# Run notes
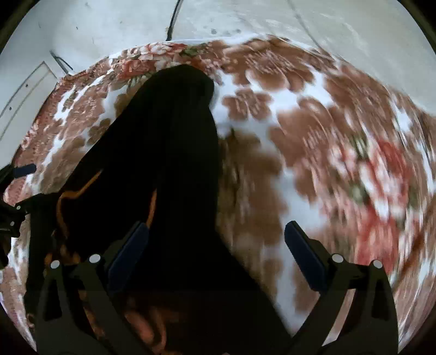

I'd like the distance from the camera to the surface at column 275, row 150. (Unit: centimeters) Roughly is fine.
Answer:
24 cm
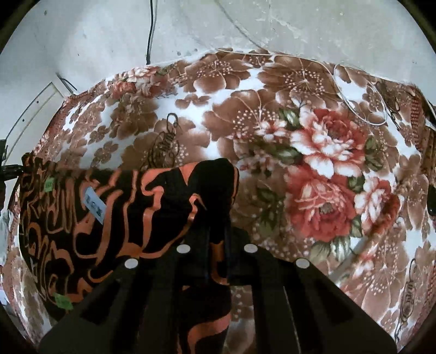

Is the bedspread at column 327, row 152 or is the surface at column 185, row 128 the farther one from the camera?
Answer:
the surface at column 185, row 128
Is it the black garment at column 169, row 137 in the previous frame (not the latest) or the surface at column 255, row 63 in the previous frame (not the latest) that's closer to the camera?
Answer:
the black garment at column 169, row 137 in the previous frame (not the latest)
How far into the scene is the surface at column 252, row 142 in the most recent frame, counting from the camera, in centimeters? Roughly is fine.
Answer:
31 cm
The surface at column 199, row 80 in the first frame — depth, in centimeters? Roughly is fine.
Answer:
25 cm
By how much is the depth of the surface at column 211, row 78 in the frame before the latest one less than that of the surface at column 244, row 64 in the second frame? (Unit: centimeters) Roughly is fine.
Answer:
7 cm
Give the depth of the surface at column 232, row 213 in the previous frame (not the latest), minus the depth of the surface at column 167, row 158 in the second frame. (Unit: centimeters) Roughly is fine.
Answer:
-10 cm
